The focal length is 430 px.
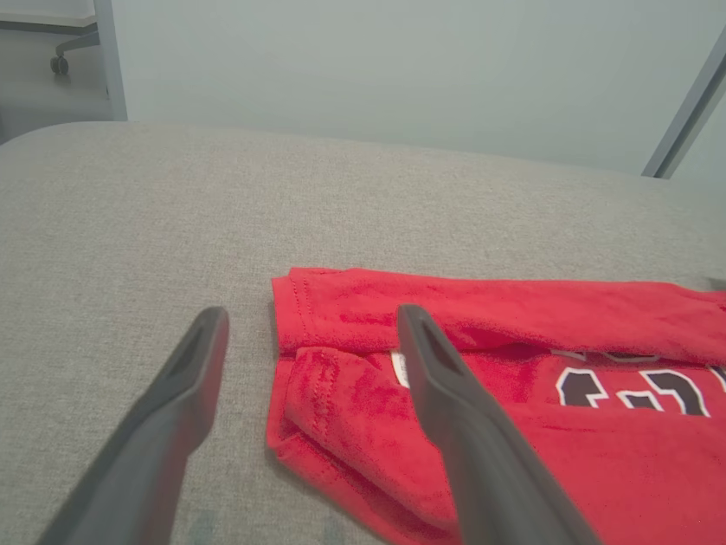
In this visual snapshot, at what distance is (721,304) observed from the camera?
0.260 metres

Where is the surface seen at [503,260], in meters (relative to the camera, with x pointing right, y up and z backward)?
(0.091, 0.008, -0.292)

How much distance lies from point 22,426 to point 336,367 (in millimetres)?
131

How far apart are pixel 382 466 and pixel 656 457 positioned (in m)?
0.133

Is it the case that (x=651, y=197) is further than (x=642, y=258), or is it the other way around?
(x=651, y=197)

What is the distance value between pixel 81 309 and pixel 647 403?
0.287 metres

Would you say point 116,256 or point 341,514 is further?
point 116,256

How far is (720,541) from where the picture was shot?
18.2 centimetres

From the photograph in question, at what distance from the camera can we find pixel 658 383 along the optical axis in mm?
231

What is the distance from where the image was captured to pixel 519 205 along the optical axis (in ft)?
1.179

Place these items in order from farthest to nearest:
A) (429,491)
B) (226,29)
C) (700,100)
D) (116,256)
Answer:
(700,100), (226,29), (116,256), (429,491)

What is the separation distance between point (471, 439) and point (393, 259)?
0.678 feet

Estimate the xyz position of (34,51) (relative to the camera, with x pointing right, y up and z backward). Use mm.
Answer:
(-1489, 1004, -1721)

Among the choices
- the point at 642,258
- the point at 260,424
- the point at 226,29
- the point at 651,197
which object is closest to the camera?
the point at 260,424

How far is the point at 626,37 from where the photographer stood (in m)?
0.665

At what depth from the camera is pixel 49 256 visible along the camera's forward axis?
234 millimetres

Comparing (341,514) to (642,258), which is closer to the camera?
(341,514)

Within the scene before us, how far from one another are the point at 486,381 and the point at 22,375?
214 mm

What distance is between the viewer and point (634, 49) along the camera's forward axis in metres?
0.678

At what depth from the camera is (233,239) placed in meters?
0.268

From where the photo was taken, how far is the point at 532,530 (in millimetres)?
59

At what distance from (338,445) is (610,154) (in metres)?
0.831

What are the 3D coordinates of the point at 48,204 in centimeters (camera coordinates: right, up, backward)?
(-22.0, 4.7, -27.3)
